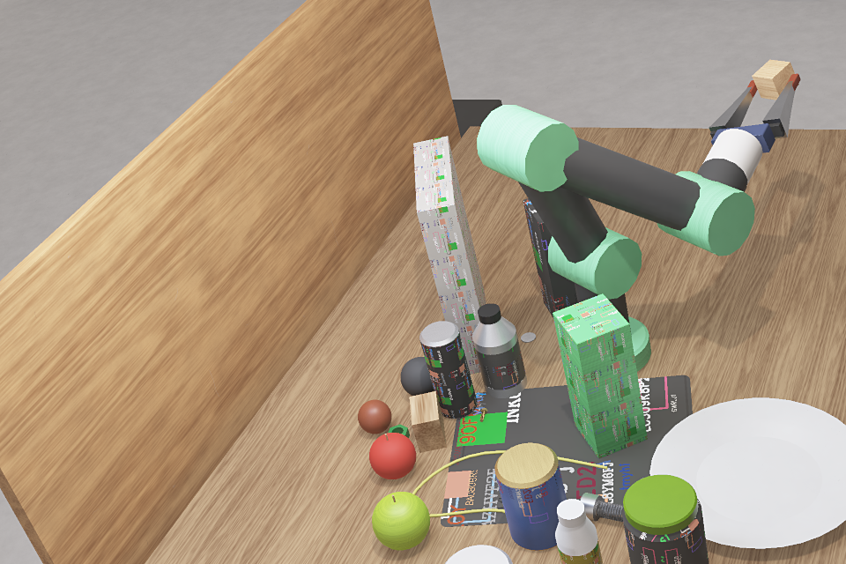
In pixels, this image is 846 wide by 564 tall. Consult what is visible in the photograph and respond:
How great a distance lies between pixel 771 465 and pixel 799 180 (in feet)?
2.144

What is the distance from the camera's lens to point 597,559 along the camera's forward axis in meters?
1.345

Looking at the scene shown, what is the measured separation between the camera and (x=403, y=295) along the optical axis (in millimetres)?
1944

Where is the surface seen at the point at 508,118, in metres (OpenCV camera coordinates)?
(0.102, -0.194, 1.458)

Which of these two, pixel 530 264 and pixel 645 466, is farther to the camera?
pixel 530 264

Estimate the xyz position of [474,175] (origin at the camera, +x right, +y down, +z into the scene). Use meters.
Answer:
(0.093, -0.191, 2.208)

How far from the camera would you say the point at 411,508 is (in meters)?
1.463

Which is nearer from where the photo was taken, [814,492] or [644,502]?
[644,502]

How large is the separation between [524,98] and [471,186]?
6.380 feet

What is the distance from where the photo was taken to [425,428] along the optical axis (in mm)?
1609

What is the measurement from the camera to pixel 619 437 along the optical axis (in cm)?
154.0

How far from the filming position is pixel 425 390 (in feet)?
5.563

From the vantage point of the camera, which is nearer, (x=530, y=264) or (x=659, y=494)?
(x=659, y=494)

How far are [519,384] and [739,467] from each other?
332mm

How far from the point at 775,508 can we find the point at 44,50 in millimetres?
4756

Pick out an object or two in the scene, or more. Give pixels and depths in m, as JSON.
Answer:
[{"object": "block", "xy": [773, 78], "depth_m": 1.674}]

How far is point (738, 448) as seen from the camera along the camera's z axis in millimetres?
1504

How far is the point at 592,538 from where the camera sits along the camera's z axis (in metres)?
1.328
